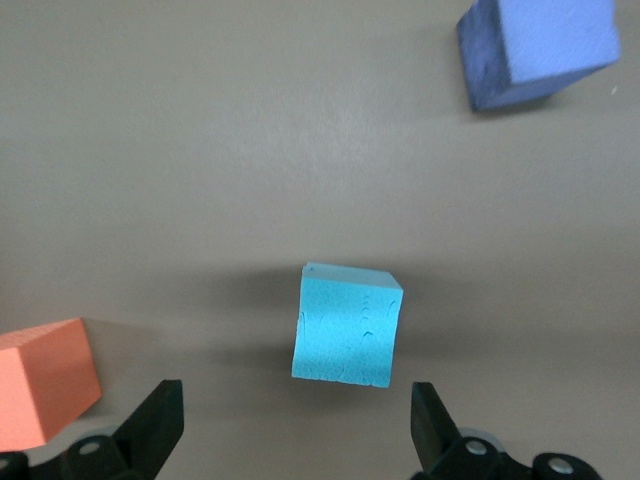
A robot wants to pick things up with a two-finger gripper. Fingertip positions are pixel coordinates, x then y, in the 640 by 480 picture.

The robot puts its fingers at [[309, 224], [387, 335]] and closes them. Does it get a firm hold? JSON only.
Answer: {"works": false, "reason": "finger_hits_object"}

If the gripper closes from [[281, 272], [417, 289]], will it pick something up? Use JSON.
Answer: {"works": true}

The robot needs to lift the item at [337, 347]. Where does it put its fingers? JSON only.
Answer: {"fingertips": [[283, 310], [403, 325]]}

